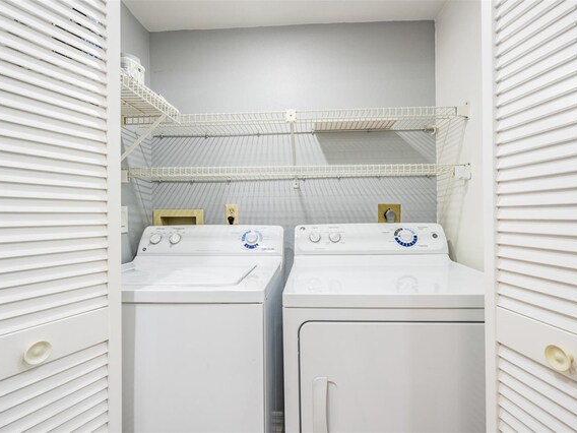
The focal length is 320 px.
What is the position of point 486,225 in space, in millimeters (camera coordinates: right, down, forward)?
(526, 23, 836)

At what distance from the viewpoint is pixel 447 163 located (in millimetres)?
1851

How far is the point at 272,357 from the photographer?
121 cm

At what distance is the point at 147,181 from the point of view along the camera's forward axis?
206 cm

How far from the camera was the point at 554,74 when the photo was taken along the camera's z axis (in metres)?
0.64

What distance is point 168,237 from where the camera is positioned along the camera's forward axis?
6.06ft

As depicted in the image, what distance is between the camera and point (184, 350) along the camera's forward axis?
107 centimetres

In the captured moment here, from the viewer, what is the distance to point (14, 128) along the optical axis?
28.1 inches

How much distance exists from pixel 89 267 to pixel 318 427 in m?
0.88

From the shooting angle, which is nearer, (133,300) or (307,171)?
(133,300)

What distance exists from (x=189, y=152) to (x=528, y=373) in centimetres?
198

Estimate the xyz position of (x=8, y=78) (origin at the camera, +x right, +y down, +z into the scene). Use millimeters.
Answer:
(-601, -296, 702)

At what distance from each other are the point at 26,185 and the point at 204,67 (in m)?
1.60

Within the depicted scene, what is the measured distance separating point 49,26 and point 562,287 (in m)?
1.28

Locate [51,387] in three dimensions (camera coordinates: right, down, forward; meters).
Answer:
(-0.57, 0.41, 0.78)

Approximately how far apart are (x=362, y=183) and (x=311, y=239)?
0.53 meters

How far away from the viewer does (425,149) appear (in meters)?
1.99

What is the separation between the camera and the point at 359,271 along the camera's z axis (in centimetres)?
152

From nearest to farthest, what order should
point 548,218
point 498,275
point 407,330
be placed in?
point 548,218, point 498,275, point 407,330

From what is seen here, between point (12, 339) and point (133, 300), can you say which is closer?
point (12, 339)

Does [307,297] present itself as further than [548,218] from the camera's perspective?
Yes

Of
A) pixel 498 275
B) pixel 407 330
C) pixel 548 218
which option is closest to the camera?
pixel 548 218

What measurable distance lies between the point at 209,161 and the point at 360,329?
4.81 ft
